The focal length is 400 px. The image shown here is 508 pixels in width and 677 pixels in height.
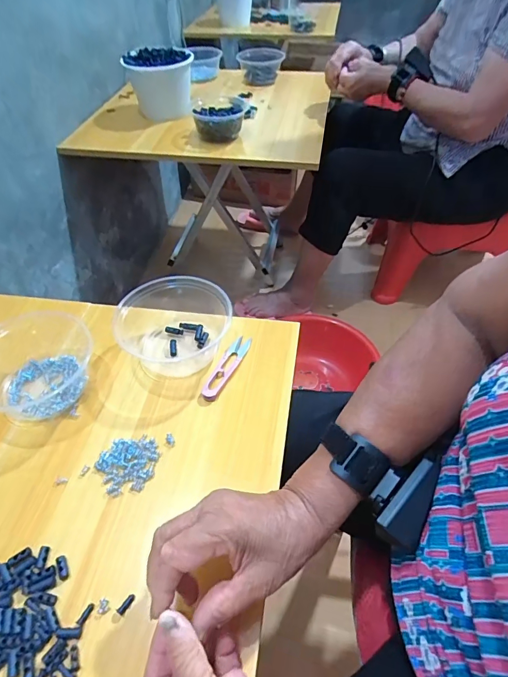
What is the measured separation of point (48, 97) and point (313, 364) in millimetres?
870

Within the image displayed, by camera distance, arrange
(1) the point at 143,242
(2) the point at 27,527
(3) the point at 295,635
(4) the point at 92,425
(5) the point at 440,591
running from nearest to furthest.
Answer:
(5) the point at 440,591 → (2) the point at 27,527 → (4) the point at 92,425 → (3) the point at 295,635 → (1) the point at 143,242

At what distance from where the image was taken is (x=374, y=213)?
3.383 ft

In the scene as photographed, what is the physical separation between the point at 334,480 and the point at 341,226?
0.856 metres

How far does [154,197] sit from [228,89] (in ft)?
1.545

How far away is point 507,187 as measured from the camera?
3.133ft

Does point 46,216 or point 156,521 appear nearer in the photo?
point 156,521

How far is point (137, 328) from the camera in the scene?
552 mm

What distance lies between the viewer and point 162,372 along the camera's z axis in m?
0.470

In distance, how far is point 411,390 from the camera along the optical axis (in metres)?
0.303

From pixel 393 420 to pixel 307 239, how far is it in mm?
817

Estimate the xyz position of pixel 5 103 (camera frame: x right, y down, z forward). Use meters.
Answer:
(-0.449, -0.421, 0.744)

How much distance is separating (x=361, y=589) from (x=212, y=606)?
0.226 metres

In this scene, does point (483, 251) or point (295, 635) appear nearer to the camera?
point (295, 635)

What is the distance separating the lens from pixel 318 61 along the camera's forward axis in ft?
6.987

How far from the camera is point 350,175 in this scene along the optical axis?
0.985 m

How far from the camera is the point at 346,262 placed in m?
1.388

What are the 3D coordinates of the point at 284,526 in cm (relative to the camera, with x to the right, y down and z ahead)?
(2.2, 13.7, 27.8)

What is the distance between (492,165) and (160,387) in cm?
92.5

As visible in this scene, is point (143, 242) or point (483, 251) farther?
point (143, 242)

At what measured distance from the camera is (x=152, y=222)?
142.6cm

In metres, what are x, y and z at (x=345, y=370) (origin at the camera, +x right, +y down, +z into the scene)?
(0.255, 0.092, 1.101)

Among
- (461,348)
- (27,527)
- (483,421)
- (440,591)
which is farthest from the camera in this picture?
(27,527)
